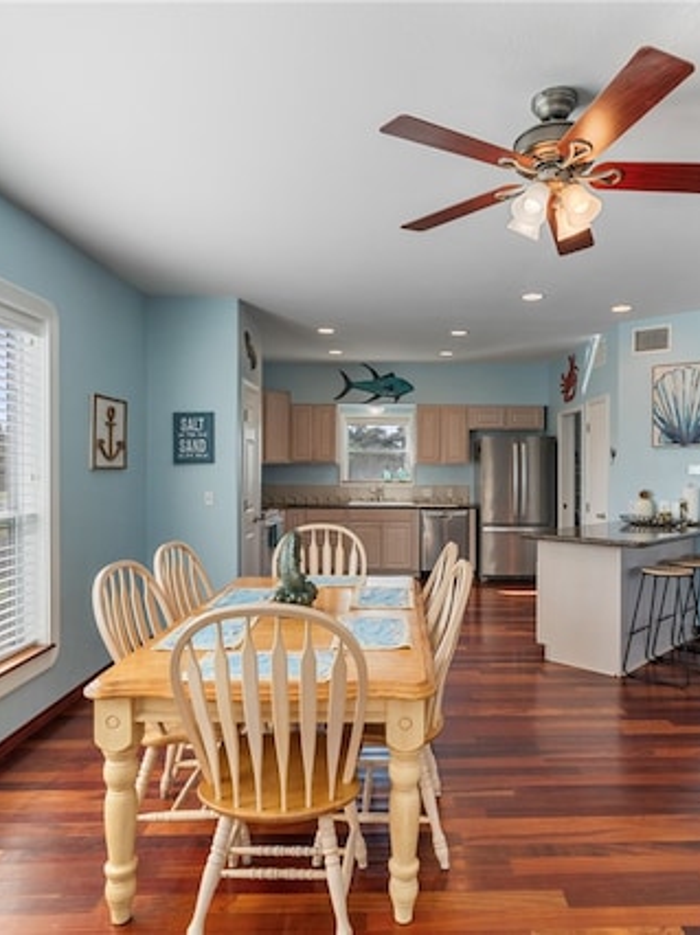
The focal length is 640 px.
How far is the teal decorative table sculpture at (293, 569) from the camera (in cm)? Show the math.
Opposite edges: (296, 531), (294, 605)
True size ≈ 27.7 cm
Apparent size = √((296 - 294)² + (605 - 531)²) = 74 px
Distance = focal length × true size / apparent size = 640 × 27.7 / 74 = 239.6 cm
